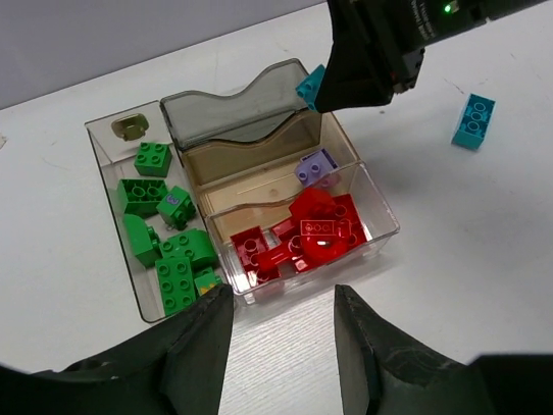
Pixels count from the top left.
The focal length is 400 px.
Query: After rotating the image 360 degrees, is the lilac brick @ <318, 163> on the left or right of the turquoise lego @ <478, 114>? Return JSON.
Result: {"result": "left"}
Query: Suppose the gripper grabbed at its current spot and missed the turquoise lego @ <478, 114>; from the camera's view, was the miss to the right or left of the turquoise lego @ <478, 114>? Return JSON.
Result: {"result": "left"}
